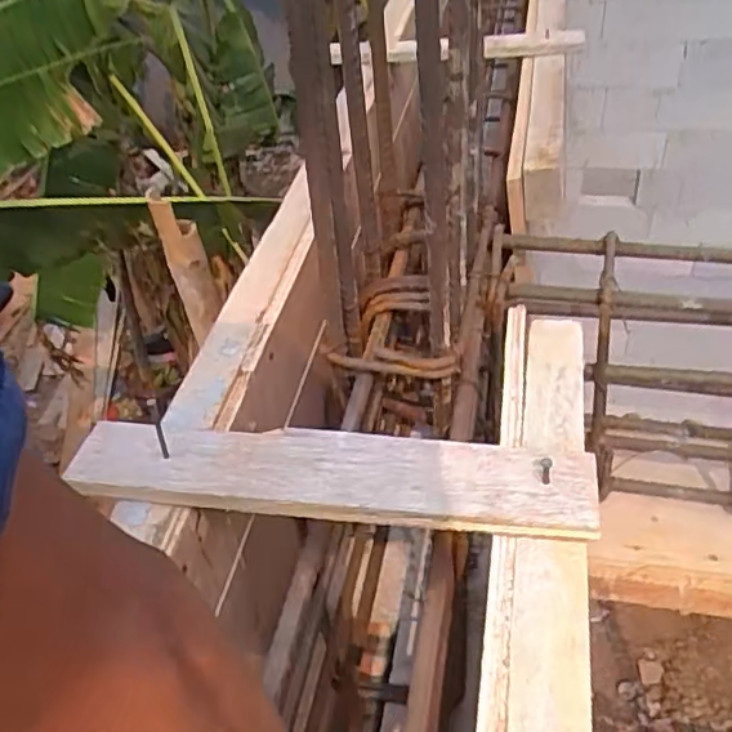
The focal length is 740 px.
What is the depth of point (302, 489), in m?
0.40
